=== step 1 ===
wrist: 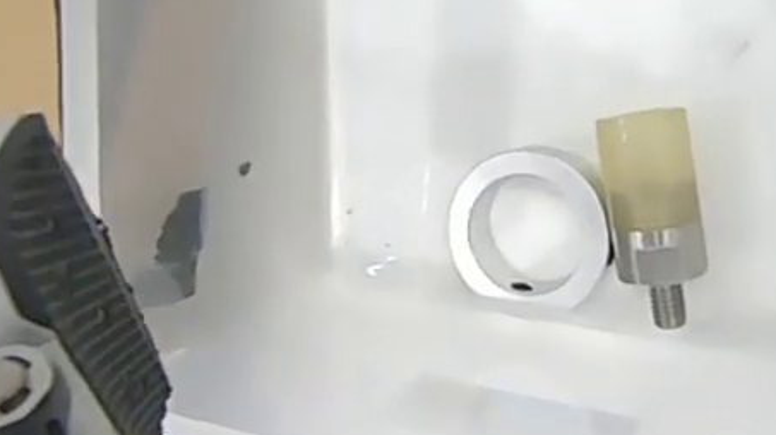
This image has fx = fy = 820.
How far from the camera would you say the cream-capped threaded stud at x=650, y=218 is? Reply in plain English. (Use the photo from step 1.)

It's about 219 mm away.

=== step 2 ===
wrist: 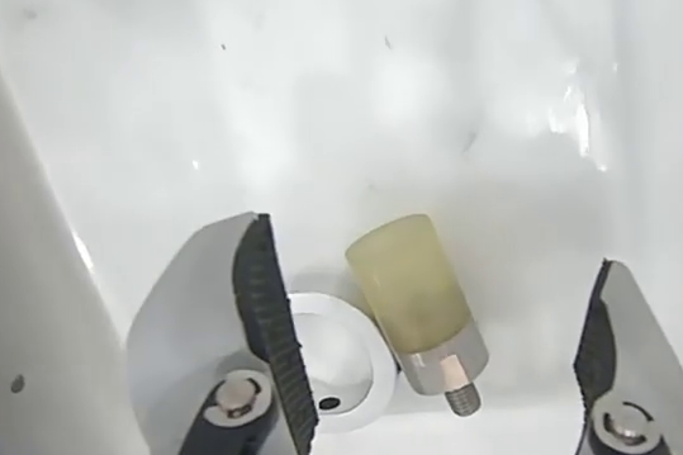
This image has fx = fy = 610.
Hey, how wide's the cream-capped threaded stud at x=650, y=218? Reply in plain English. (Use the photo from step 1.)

24 mm

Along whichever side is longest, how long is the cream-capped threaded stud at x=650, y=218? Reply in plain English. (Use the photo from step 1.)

close to 61 mm

